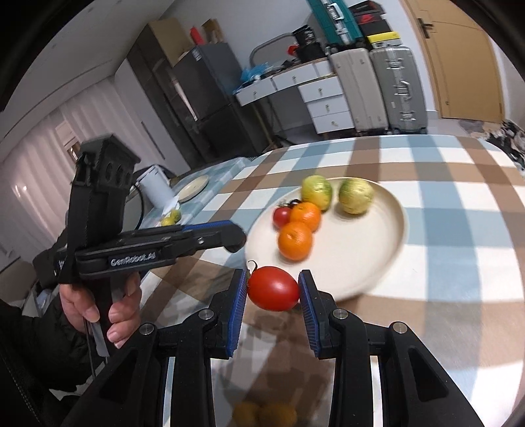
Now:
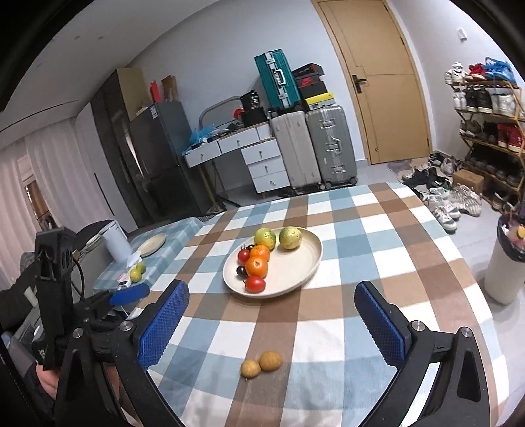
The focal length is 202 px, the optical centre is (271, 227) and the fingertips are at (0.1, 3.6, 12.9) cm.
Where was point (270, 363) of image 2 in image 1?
out of view
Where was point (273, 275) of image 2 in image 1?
[320, 258]
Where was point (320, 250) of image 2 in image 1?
[402, 224]
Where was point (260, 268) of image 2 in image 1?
[298, 245]
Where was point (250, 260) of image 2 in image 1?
[287, 227]
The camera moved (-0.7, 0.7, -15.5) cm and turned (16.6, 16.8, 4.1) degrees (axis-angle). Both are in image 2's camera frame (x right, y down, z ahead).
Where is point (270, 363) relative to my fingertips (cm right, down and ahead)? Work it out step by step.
Same point in image 1: out of view, so can't triangulate
Depth ≈ 20.1 cm
Right of the camera ≈ -0.2 cm
Down from the camera ≈ 16.1 cm
From the fingertips = (right, down, depth) - fingertips = (-0.2, 16.1, 20.1) - (0.1, 3.6, 12.9) = (-0.3, 12.5, 7.2) cm
Between the fingers? no
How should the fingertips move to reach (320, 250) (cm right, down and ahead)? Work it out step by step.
Same point in image 1: (402, 224)
Lens distortion: noticeable, but triangulation still works here
Without the rotation = (402, 224) rotated by (-16.6, -16.8, -4.1) degrees = (333, 274)
Parallax in y = 274 - 250 = 24 px
Pixels from centre = 274 - 227 = 47 px
Depth = (focal length · move down - pixels from centre · move ahead) / parallax = (202 · 0.7 - 47 · (-15.5)) / 24 = (141.4 - (-728.5)) / 24 = 869.9 / 24 = 36.2 cm
Right of the camera ≈ 8.9 cm
Down from the camera ≈ 4.3 cm
From the fingertips = (right, down, depth) - fingertips = (8.9, 4.3, 36.2) - (0.1, 3.6, 12.9) = (8.8, 0.7, 23.3) cm
Between the fingers? no
